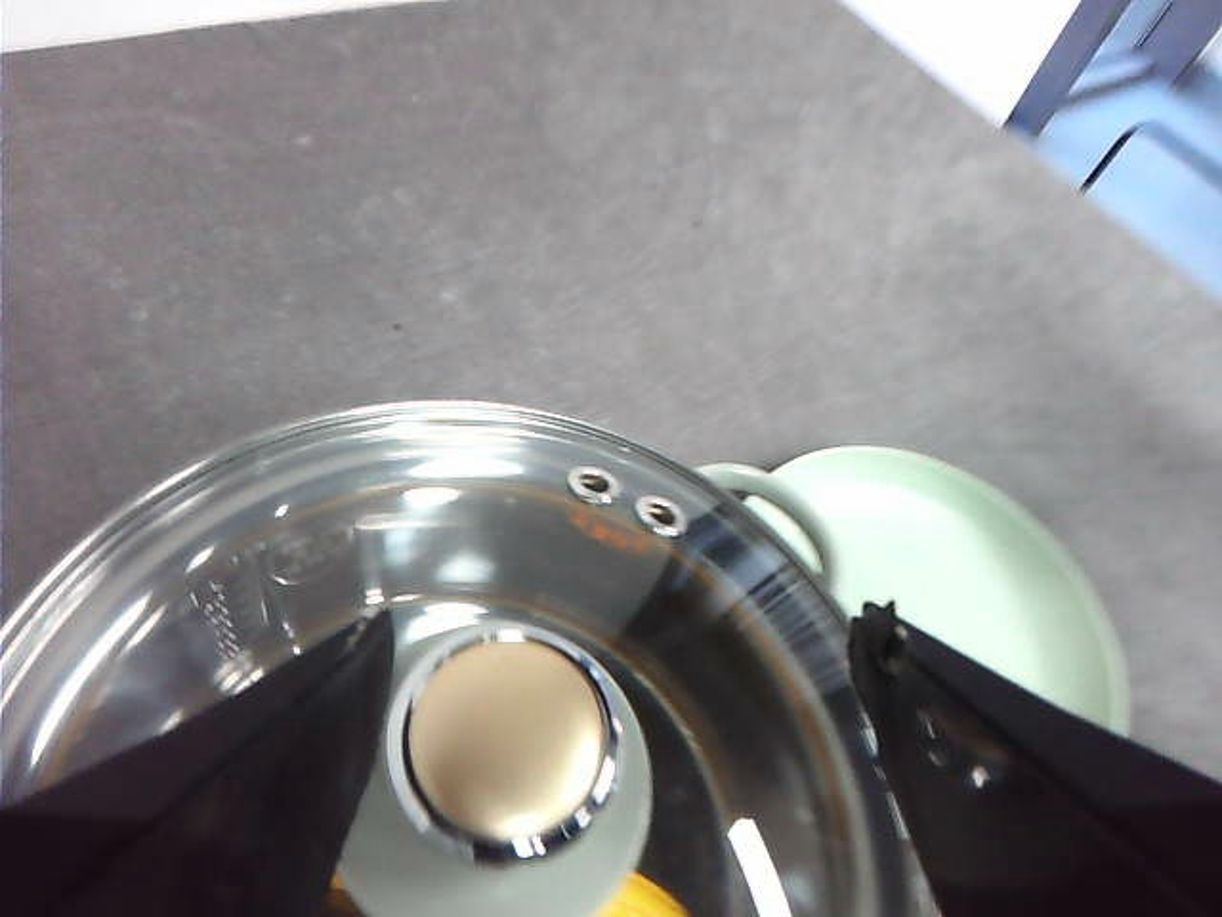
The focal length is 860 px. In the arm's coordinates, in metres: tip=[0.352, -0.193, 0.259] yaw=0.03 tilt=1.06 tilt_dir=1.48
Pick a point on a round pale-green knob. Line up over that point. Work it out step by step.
Round pale-green knob: at (506, 742)
Where the gripper would land: (571, 757)
Gap right in the picture ≈ -0.013 m
Gap up in the picture ≈ 0.002 m
Picture right, in the arm's axes = (cos(yaw), sin(yaw)) = (cos(0.03), sin(0.03)) = (1.000, 0.030)
Picture up, in the arm's axes = (-sin(yaw), cos(yaw)) = (-0.030, 1.000)
Move = gap right * picture right + gap up * picture up = -0.013 * (1.000, 0.030) + 0.002 * (-0.030, 1.000) = (-0.013, 0.002) m
New position = tip + move = (0.352, -0.193) + (-0.013, 0.002) = (0.339, -0.191) m
Distance to move = sqrt((-0.013)^2 + 0.002^2) = 0.013 m
Lined up to begin with (within 0.02 m)? 0.013 < 0.02, so yes
